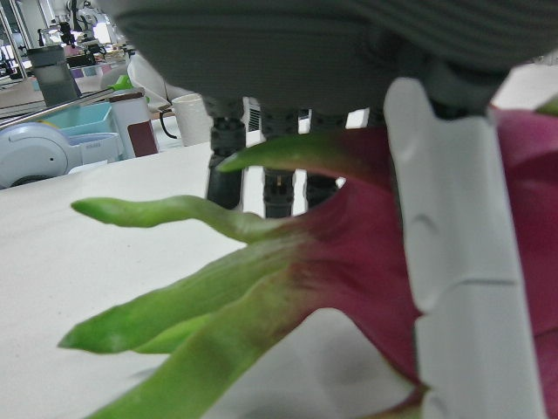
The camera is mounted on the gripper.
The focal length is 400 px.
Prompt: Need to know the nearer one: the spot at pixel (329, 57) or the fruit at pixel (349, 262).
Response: the spot at pixel (329, 57)

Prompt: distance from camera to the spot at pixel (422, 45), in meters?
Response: 0.068 meters

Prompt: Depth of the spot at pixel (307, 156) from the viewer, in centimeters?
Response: 11.5 centimeters

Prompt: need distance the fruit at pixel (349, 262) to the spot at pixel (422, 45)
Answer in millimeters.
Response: 62 millimeters

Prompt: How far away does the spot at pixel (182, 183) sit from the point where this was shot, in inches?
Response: 15.9 inches

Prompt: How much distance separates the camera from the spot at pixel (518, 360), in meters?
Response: 0.063 meters

